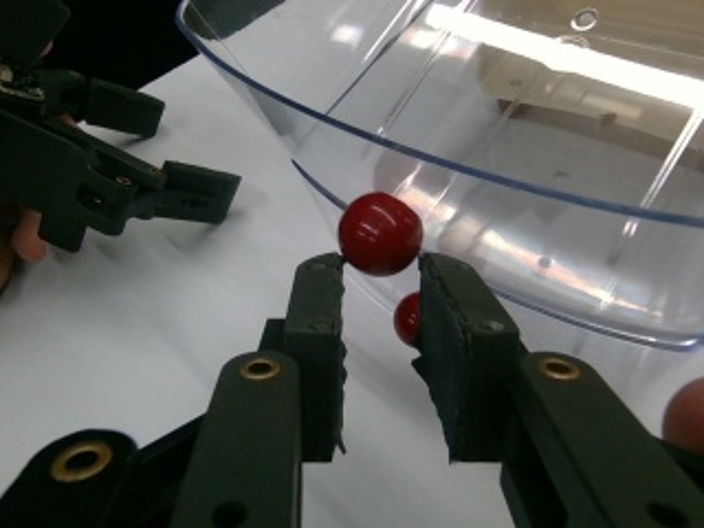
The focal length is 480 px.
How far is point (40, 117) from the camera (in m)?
0.181
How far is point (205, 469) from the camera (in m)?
0.052
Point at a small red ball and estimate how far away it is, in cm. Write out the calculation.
Location: (379, 232)
Endpoints: (344, 212), (414, 258)
Size in the image = sqrt((414 - 344)^2 + (258 - 212)^2) = 84 px
Actual size: about 1.8 cm
Depth = focal length * actual size / size in the image = 480 * 1.8 / 84 = 10.3 cm
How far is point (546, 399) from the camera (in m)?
0.064
